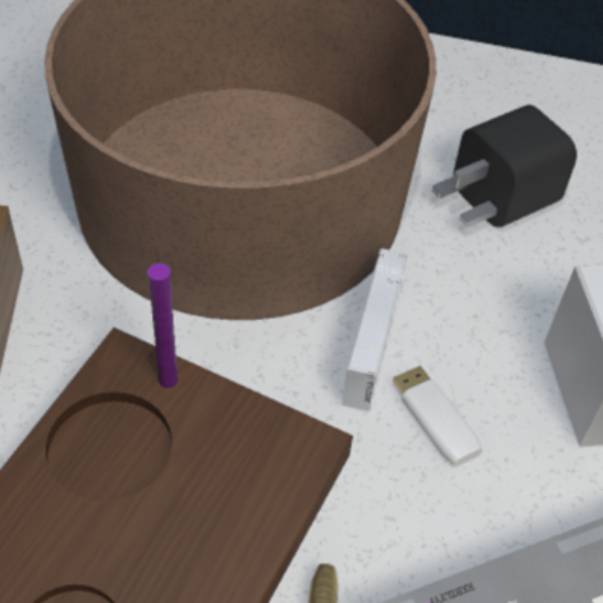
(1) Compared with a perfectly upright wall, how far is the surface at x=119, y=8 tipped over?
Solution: approximately 2 degrees
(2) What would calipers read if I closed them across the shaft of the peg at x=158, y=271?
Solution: approximately 0.8 cm
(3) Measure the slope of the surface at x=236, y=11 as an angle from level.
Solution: approximately 88 degrees
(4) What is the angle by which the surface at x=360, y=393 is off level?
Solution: approximately 90 degrees
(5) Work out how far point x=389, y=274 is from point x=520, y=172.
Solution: approximately 8.3 cm
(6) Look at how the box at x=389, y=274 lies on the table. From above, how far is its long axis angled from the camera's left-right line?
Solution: approximately 76 degrees
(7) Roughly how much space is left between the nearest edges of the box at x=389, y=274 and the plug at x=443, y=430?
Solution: approximately 0.6 cm
